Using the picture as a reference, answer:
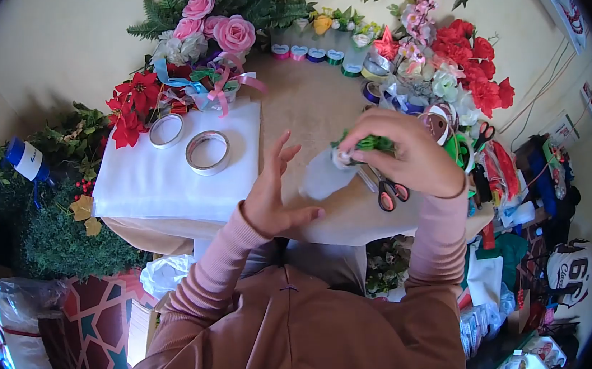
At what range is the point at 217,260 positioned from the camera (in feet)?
0.873

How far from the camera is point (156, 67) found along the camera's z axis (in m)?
0.339

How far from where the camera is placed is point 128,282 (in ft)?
2.364

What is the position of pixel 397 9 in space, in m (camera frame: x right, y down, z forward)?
(0.279, -0.466, 0.401)

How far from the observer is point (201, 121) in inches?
16.61

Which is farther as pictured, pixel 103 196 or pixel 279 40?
pixel 279 40

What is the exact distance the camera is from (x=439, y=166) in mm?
188

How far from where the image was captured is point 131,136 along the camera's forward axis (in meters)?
0.375

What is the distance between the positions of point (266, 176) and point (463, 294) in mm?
1352

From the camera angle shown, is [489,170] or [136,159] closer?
[136,159]

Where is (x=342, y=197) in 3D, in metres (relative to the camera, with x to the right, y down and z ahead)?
(0.086, 0.024, 0.404)

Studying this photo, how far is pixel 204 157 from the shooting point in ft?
1.260

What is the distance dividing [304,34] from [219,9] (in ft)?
0.743

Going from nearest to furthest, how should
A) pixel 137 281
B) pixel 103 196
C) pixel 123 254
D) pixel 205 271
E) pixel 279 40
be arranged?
pixel 205 271, pixel 103 196, pixel 279 40, pixel 123 254, pixel 137 281

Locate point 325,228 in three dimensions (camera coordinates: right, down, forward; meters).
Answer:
(0.053, 0.078, 0.389)

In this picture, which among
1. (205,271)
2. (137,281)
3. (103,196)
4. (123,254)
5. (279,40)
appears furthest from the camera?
(137,281)

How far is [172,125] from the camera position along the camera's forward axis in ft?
1.317

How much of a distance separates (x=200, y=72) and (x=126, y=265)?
2.724 ft

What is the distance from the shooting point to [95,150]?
0.621 m

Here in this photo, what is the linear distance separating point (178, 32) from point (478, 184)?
2.796 feet

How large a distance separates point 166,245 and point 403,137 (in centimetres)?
69.9

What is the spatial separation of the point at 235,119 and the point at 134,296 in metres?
0.934

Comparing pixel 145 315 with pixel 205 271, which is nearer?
pixel 205 271
